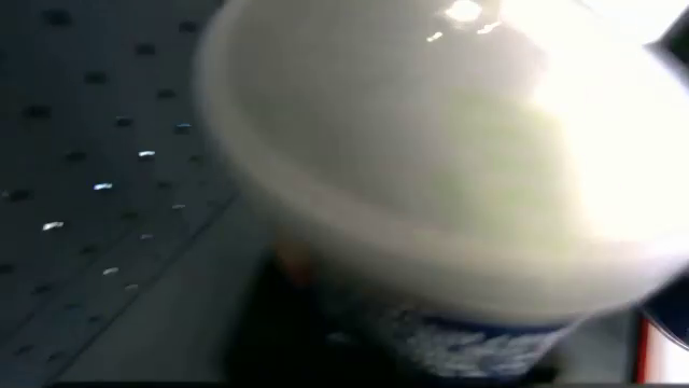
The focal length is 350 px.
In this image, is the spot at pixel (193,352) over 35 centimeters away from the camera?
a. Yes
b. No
b. No
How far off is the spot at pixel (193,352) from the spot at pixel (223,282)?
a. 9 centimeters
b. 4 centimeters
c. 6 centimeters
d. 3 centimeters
b. 4 centimeters
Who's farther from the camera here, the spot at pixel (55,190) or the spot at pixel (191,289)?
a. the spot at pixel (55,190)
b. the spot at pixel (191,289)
b. the spot at pixel (191,289)
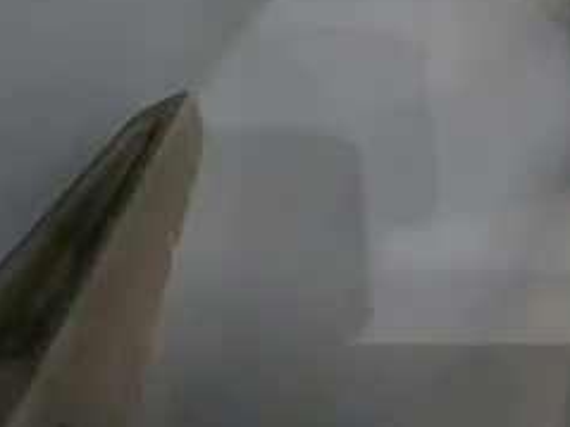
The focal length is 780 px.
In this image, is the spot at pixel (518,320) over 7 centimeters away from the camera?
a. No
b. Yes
b. Yes
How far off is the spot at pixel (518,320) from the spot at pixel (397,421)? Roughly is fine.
3 centimeters.
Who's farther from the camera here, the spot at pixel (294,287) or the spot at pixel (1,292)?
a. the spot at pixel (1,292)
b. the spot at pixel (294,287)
b. the spot at pixel (294,287)
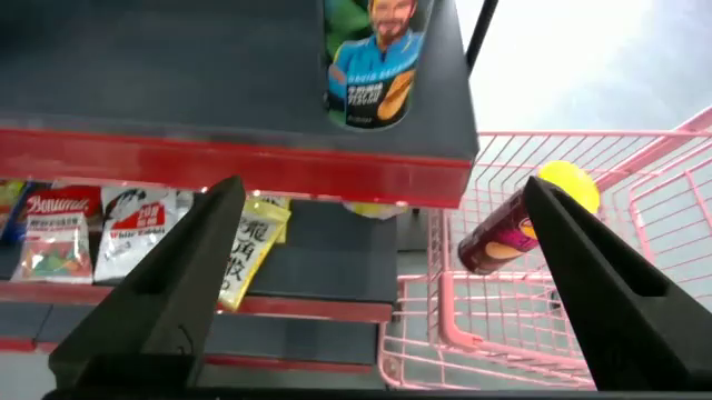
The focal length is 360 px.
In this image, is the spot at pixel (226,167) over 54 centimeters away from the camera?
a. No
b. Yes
a. No
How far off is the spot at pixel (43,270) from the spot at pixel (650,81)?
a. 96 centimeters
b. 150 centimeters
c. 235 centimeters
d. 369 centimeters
c. 235 centimeters
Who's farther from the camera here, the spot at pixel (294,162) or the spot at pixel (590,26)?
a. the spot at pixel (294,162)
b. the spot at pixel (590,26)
b. the spot at pixel (590,26)
